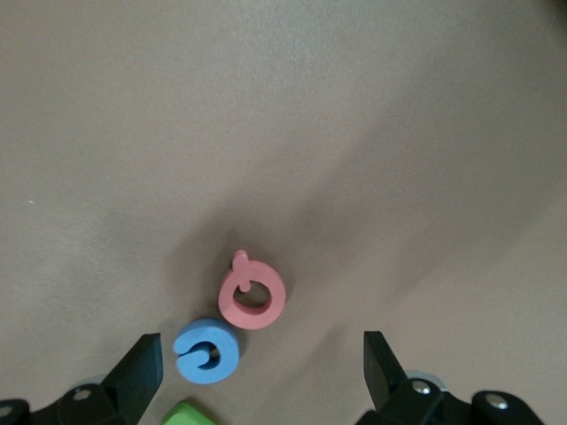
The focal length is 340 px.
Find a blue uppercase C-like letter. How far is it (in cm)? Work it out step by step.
Pixel: (204, 336)
Opposite edges: (200, 319), (213, 383)
Apparent size = sqrt((213 - 200)^2 + (383 - 319)^2) = 65 px
Real size ≈ 3.3 cm
Distance from the camera = focal length * real size / apparent size = 340 * 3.3 / 65 = 17.3 cm
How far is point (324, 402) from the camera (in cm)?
19.0
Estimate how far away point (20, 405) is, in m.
0.098
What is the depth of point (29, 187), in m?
0.155
